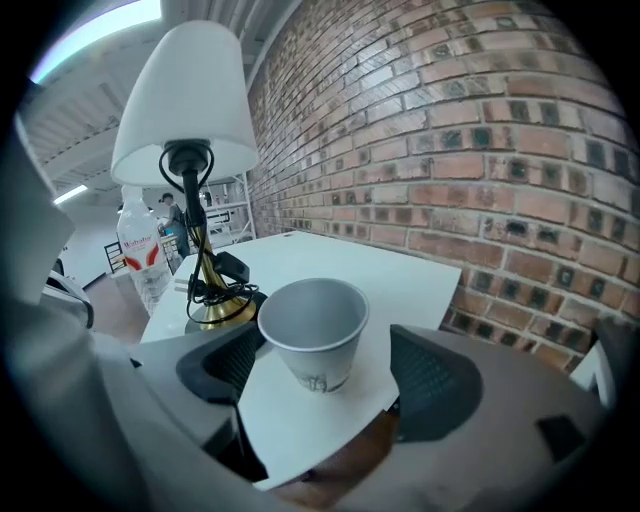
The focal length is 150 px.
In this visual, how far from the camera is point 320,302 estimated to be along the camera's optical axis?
124 millimetres

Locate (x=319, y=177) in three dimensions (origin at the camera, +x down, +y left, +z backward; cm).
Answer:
(-32.4, 0.8, -60.5)

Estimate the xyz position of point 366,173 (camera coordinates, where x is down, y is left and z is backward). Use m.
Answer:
(-0.245, -0.139, -0.421)

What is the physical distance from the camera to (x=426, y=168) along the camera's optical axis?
282mm

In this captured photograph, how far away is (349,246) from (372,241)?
0.259ft

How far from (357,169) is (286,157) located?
1.827ft

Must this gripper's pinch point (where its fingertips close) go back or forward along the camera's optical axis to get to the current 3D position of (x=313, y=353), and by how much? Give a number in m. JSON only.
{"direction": "back", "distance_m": 0.041}

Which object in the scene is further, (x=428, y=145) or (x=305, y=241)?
(x=305, y=241)

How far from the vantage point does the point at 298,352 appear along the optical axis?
0.219ft

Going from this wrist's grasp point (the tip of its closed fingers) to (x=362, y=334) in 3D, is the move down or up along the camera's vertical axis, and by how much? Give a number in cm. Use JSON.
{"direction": "down", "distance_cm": 4.8}

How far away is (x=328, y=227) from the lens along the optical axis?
64.3cm

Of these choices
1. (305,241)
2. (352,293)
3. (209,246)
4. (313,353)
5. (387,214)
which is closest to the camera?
(313,353)

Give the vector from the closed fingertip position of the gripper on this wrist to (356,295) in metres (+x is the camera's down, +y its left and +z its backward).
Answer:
(-0.023, -0.032, 0.003)

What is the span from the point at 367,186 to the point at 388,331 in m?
0.408

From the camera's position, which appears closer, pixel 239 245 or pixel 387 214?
pixel 387 214

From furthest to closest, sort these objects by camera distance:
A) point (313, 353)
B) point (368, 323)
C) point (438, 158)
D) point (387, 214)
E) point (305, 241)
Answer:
point (305, 241) → point (387, 214) → point (438, 158) → point (368, 323) → point (313, 353)

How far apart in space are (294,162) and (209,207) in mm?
1420

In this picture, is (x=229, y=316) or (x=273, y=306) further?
(x=229, y=316)

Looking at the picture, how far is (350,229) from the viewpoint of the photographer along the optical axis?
0.541m

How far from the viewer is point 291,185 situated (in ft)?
2.680

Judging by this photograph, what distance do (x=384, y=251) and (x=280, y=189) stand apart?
0.815 metres

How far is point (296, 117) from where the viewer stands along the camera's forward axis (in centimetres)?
60.9

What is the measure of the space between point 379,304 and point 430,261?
0.741 feet

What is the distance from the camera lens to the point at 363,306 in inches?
3.67

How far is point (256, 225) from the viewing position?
71.31 inches

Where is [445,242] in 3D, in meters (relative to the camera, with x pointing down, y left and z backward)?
(-0.025, -0.291, -0.294)

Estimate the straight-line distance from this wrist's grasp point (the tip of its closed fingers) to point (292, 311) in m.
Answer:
0.022
